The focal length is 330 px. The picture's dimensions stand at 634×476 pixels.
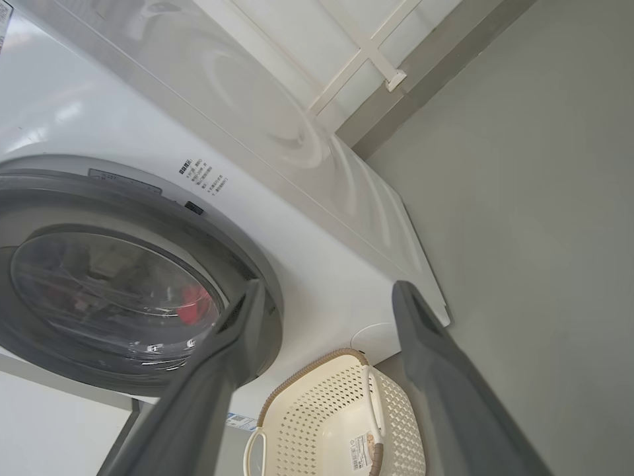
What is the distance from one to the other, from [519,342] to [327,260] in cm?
31.9

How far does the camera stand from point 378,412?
0.433m

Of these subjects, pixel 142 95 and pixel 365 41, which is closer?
pixel 142 95

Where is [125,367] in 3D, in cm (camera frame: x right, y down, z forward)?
(-36.1, 24.4, 58.8)

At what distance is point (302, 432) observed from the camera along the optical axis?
0.646 m

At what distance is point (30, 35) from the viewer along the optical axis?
27.8cm

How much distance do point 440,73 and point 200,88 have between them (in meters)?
0.906

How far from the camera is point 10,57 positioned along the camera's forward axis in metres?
0.286

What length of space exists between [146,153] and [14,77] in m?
0.125

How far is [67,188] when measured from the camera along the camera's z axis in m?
0.321

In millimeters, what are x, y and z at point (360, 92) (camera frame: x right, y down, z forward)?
(171, -561, 1308)

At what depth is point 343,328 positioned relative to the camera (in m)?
0.546

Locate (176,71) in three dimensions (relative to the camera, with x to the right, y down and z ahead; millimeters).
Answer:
(-166, -196, 396)

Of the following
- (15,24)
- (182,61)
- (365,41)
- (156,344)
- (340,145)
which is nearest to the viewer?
(15,24)

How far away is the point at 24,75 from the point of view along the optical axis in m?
0.296

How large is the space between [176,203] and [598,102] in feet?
2.441

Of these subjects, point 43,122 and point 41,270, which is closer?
point 43,122

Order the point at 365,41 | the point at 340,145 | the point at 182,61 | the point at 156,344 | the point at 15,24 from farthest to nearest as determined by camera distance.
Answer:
the point at 365,41
the point at 340,145
the point at 156,344
the point at 182,61
the point at 15,24

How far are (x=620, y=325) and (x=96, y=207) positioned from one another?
637 mm

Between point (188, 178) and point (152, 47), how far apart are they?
0.541 ft

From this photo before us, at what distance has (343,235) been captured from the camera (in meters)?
0.451

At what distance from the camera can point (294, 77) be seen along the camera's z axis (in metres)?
1.253
